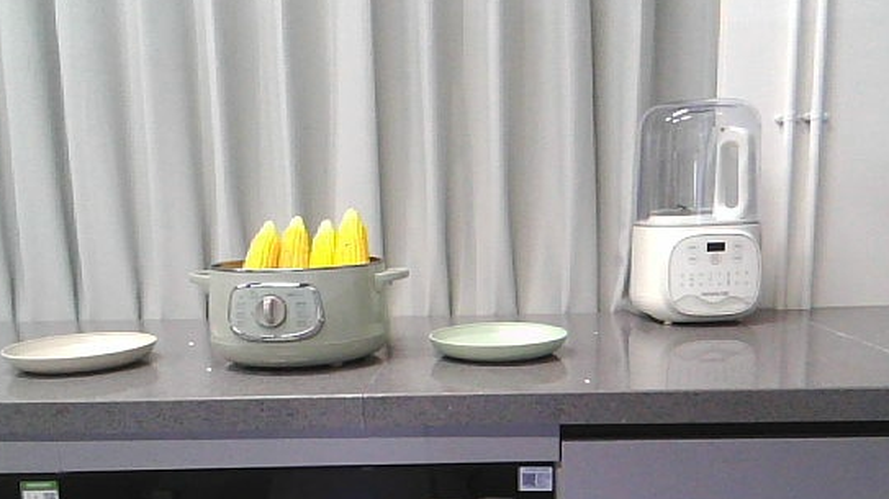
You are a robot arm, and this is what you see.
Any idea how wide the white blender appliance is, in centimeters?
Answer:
~21.5 centimeters
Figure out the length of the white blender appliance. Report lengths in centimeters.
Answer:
~35.5 centimeters
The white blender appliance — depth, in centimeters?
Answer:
~133.5 centimeters
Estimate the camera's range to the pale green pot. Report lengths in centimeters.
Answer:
~100.8 centimeters
